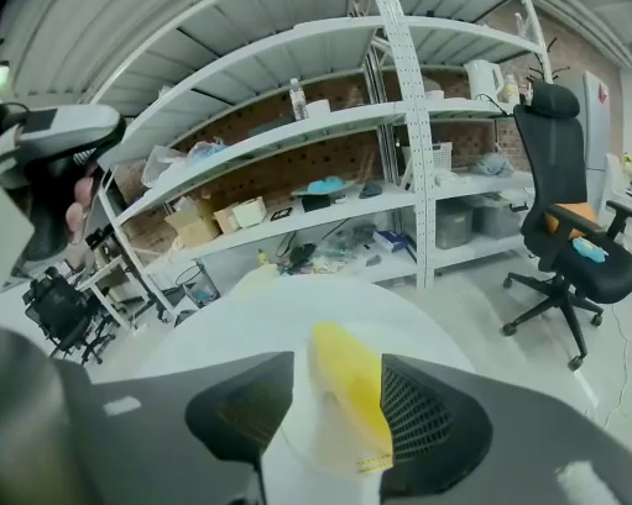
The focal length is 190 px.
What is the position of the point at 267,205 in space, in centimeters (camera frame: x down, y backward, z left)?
(-38.4, -150.5, 39.6)

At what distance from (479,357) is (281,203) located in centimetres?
159.1

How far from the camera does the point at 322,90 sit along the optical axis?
1.076m

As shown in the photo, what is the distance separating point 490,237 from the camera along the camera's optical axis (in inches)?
35.83

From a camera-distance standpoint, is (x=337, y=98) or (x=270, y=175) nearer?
(x=337, y=98)

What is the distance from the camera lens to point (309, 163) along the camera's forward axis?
4.374 ft

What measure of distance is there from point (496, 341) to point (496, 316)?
0.156m

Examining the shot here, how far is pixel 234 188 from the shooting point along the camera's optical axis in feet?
4.775

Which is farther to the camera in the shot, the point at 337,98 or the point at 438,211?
the point at 337,98

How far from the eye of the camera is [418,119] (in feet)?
2.046

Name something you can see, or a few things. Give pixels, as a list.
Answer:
- black office chair [570, 236]
- white plate [307, 452]
- yellow corn cob [354, 401]
- round white table [244, 320]

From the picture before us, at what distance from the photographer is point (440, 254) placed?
0.962 m

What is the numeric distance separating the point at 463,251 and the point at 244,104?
174.3 centimetres

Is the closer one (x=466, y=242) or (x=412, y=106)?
(x=412, y=106)

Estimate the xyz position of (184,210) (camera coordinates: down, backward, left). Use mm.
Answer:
(-234, -925, 720)

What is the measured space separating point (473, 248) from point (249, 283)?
130.2 centimetres

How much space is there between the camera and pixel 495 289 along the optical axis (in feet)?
2.575

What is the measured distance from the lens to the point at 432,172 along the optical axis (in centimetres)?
72.0
